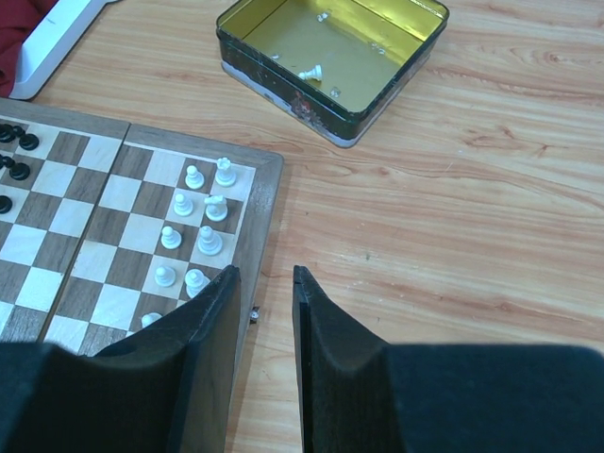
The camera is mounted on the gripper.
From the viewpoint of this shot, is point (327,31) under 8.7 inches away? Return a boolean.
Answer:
False
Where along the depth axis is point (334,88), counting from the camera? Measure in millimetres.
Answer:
Approx. 422 millimetres.
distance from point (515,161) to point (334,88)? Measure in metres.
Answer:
Approx. 0.195 metres.
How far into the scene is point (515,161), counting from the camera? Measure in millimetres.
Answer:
Approx. 410 millimetres.
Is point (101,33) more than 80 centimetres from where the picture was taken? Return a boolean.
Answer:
False
